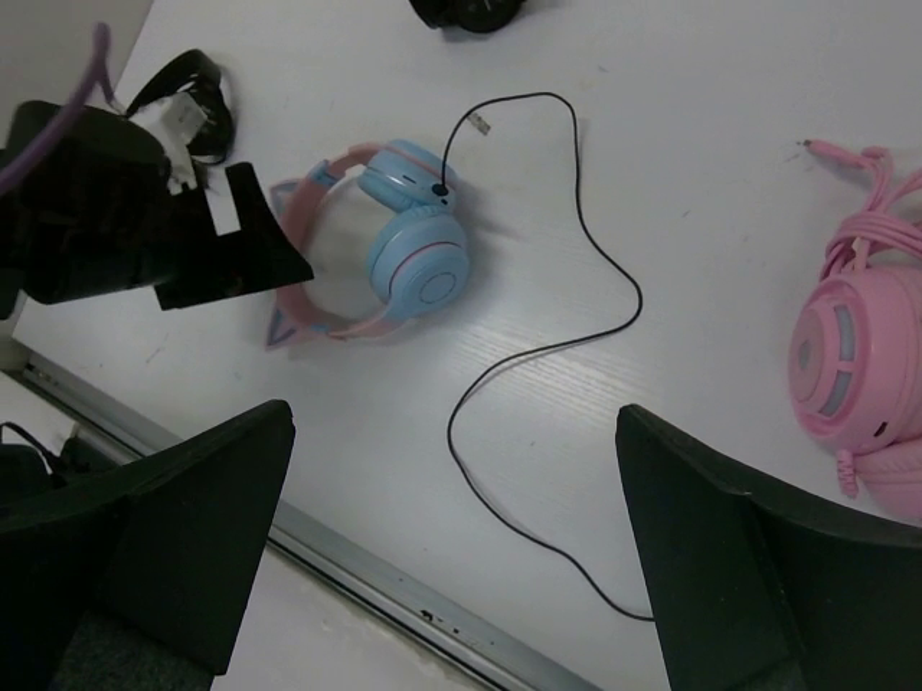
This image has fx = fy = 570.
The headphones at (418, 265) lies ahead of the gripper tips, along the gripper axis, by 23.6 centimeters.
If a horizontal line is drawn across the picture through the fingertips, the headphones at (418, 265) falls above it.
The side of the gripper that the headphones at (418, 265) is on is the left.
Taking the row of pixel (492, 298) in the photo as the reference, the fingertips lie below it.
